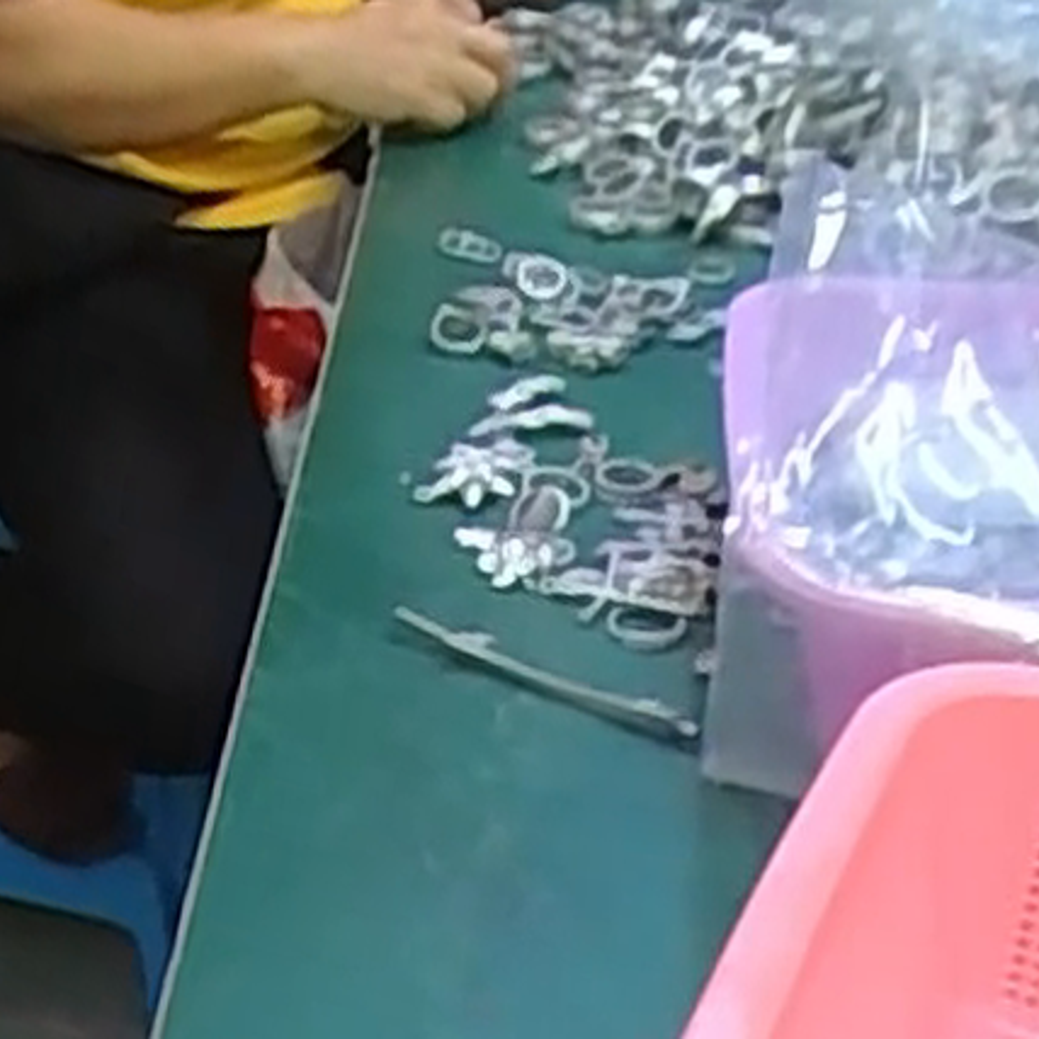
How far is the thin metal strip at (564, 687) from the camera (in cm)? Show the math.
Edges: (394, 616), (698, 734)
Physical size: about 9.7 cm
Size in the image = sqrt((698 - 394)^2 + (734 - 616)^2) = 326 px
Focal length: about 1840 px
Depth = focal length * physical size / size in the image = 1840 * 9.7 / 326 = 54.7 cm
